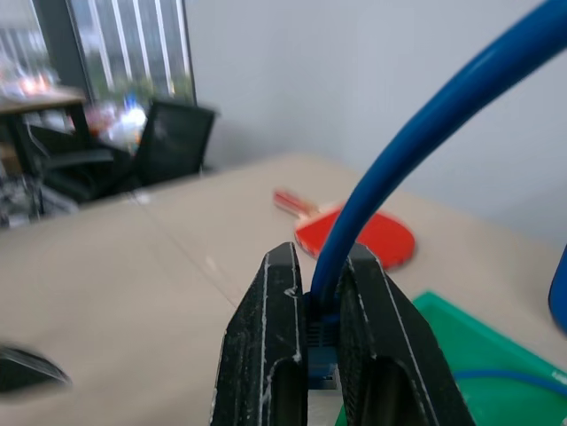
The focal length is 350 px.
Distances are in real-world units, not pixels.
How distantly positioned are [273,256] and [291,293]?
14 mm

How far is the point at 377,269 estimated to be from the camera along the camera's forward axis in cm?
7.6

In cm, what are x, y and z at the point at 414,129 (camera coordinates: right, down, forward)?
(2.2, -1.4, 5.6)

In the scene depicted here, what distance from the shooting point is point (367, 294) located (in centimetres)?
6.8

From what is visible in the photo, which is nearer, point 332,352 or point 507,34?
point 507,34

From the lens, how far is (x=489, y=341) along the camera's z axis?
246 mm

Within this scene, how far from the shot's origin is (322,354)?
0.083m

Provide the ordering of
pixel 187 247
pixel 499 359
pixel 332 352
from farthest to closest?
pixel 187 247 → pixel 499 359 → pixel 332 352

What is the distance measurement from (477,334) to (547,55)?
0.838 feet

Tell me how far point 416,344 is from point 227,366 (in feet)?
0.109

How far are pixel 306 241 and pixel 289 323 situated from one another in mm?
393

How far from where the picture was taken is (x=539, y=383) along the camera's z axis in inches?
8.84

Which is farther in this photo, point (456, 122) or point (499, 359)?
point (499, 359)

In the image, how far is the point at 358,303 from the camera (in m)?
0.067

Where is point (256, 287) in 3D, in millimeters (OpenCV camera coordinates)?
(-5, 15, 73)

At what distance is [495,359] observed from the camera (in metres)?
0.243

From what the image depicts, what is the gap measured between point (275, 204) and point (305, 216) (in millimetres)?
76

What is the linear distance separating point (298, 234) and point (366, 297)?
40.4 cm

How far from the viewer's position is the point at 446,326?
260 mm

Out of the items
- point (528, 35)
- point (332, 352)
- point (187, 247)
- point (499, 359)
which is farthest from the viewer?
point (187, 247)

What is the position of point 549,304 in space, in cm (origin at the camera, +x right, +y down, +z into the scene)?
(27.1, 9.0, 34.5)

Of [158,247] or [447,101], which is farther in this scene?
[158,247]

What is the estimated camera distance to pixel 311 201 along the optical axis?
59.8cm
